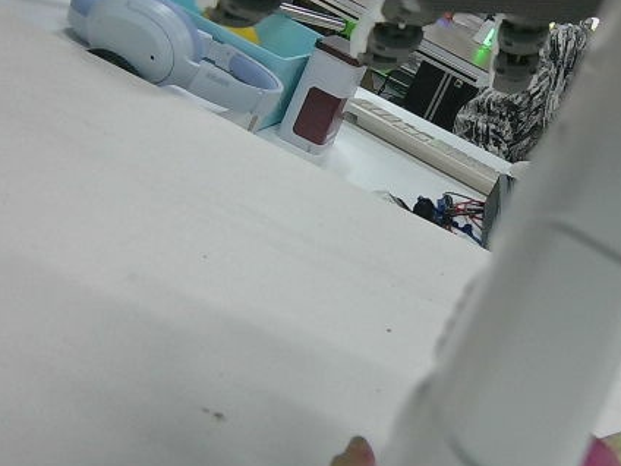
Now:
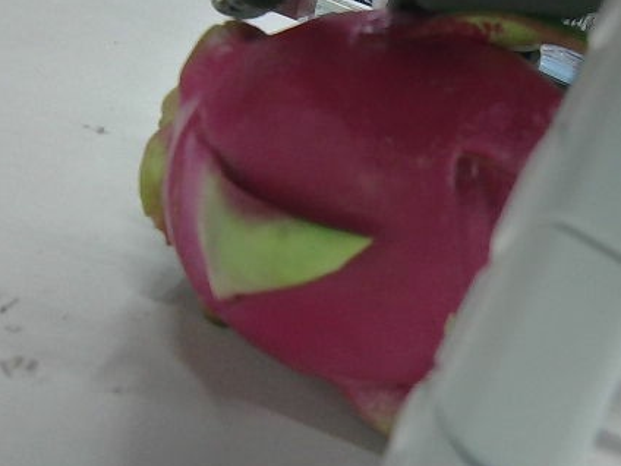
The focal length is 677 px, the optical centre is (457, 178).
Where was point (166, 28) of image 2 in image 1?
[240, 219]
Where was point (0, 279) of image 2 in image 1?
out of view
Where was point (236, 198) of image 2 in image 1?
out of view
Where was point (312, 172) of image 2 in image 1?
out of view
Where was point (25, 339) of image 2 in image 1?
out of view
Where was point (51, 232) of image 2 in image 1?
out of view
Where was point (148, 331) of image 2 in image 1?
out of view
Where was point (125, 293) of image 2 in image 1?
out of view
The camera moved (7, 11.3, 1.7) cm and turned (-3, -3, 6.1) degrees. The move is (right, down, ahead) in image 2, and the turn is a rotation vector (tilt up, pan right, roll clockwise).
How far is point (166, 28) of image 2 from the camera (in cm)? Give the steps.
Same point in image 1: (240, 219)
Lens distortion: small
With the camera's turn undone = (240, 219) rotated by (3, 3, -6.1) degrees = (283, 204)
Disparity in y = 204 - 28 = 176 px
Pixels from centre = 204 - 178 = 26 px
Depth = (focal length * move down - pixels from centre * move ahead) / disparity = (677 * 11.3 - 26 * 1.7) / 176 = (7650.1 - 44.2) / 176 = 7605.9 / 176 = 43.2 cm
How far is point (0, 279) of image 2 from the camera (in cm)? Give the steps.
Same point in image 1: out of view, so can't triangulate
Estimated depth: about 18.2 cm
